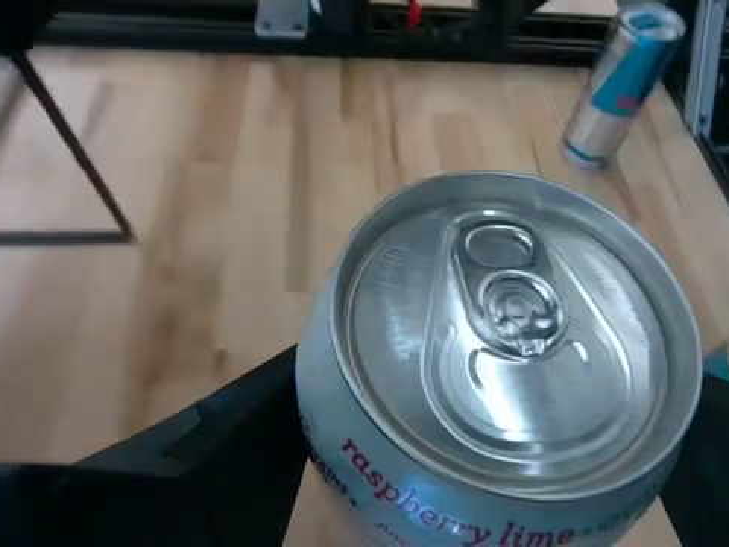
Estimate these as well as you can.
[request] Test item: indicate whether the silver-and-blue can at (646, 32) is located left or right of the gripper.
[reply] right
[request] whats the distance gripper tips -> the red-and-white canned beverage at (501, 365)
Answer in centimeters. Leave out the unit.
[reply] 3.4
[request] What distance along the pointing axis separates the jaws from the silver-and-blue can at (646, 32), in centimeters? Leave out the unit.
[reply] 30.6
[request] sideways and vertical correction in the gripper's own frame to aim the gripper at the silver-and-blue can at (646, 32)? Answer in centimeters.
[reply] right by 15.1; up by 10.3
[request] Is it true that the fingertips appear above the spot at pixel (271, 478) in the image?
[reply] yes
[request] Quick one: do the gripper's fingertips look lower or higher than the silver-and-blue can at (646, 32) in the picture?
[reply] lower
